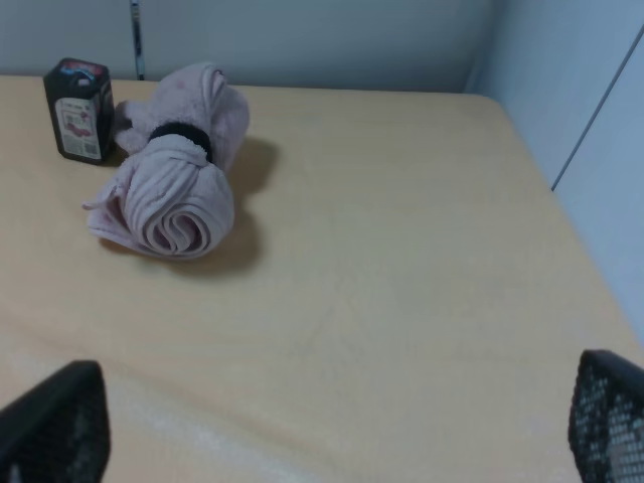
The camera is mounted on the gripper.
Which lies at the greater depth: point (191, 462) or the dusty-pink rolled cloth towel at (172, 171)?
The dusty-pink rolled cloth towel at (172, 171).
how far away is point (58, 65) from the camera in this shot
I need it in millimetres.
Approx. 512 millimeters.
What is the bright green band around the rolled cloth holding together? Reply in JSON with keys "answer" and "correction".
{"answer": "the rolled cloth", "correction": "the band is black, not bright green"}
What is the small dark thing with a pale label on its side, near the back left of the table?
A small black box
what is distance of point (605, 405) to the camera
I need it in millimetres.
Approx. 101 millimeters.
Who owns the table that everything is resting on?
I can't tell who owns the table from a photo.
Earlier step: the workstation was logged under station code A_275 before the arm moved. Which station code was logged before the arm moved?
Station code A_275
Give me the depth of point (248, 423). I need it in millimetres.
Approx. 399 millimeters.
